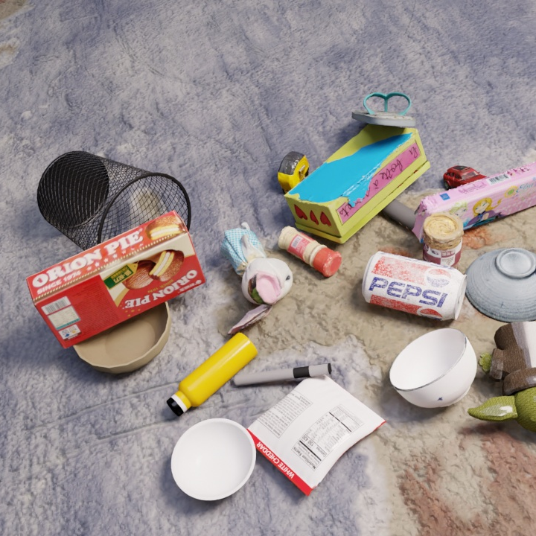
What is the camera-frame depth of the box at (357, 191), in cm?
112.6
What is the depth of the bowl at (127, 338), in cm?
104.2
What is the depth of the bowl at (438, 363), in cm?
89.1
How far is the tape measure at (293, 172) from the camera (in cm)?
119.6
